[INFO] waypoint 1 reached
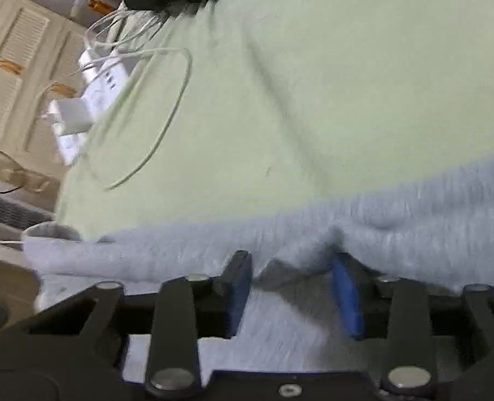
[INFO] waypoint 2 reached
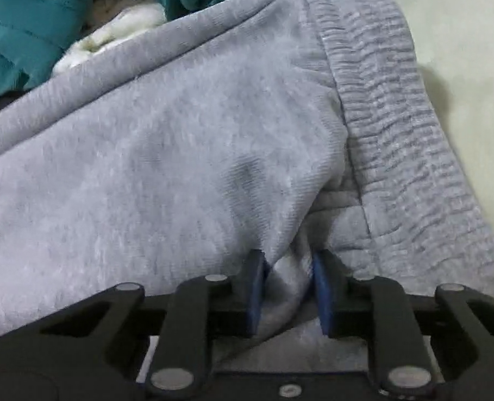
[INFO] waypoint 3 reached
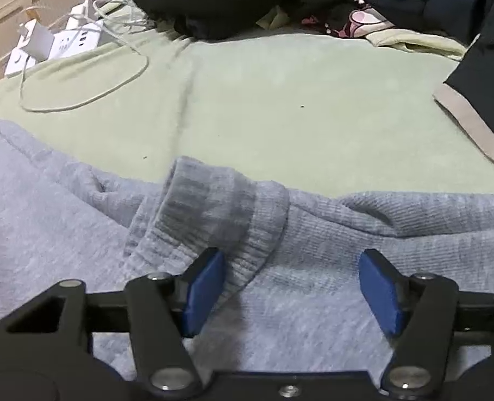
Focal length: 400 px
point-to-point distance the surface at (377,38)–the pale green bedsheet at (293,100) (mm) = 140
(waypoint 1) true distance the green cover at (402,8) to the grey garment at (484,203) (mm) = 129
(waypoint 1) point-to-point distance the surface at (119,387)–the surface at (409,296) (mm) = 62
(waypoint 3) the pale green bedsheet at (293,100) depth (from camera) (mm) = 322
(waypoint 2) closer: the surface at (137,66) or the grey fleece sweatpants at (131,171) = grey fleece sweatpants at (131,171)
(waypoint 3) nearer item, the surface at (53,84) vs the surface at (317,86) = surface at (317,86)
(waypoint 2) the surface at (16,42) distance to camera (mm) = 337
